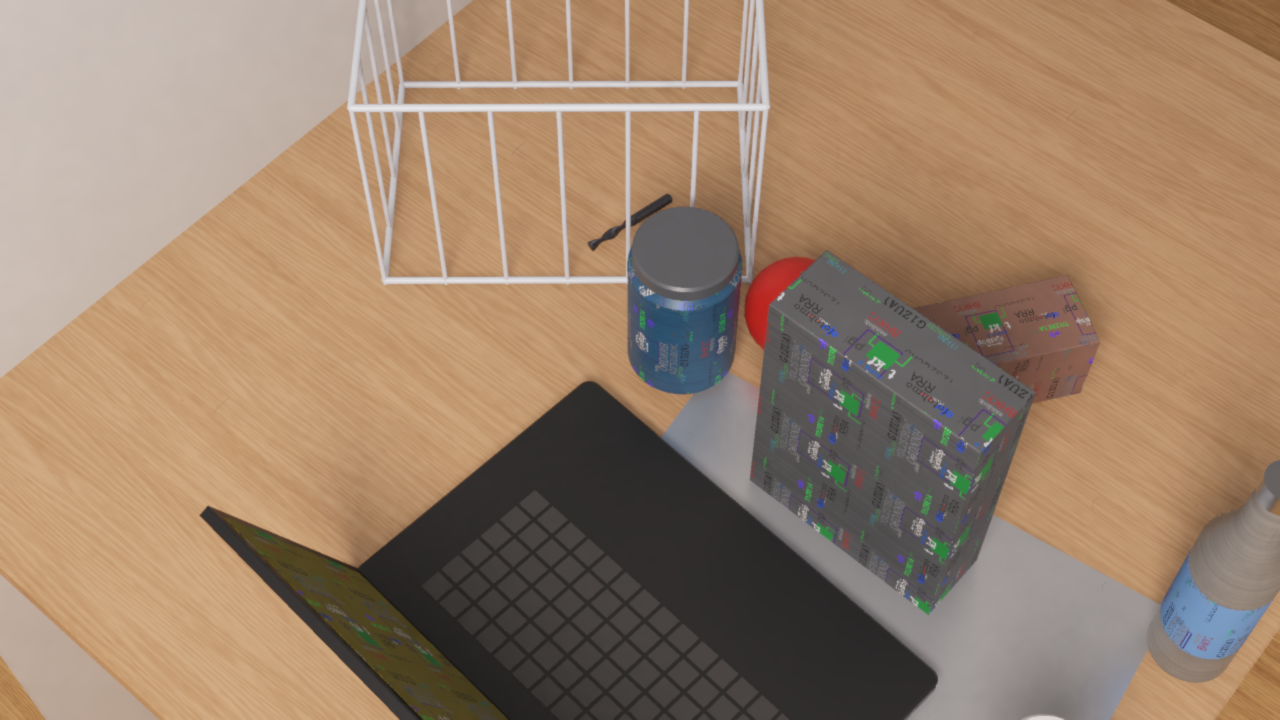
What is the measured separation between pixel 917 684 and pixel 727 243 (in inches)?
13.31

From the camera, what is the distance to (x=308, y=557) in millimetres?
1176

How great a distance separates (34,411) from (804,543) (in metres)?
0.596

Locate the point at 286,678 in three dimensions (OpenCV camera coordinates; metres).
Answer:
(-0.247, 0.223, 1.249)

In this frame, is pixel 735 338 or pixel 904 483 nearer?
pixel 904 483

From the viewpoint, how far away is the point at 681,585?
1.274m

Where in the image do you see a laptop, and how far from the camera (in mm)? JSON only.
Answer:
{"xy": [591, 594], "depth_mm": 1269}

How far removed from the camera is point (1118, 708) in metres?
1.239

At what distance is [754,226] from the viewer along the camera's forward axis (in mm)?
1377

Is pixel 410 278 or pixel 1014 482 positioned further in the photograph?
pixel 410 278

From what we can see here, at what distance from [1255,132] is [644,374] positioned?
0.587m

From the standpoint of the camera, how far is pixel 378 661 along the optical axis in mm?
1058

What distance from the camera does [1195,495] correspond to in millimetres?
1333

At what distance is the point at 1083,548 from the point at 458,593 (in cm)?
45.7

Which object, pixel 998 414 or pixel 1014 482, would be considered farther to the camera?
pixel 1014 482

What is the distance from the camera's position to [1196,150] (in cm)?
152.0

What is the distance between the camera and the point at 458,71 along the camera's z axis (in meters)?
1.537

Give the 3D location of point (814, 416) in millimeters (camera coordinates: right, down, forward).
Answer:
(117, 38, 1201)
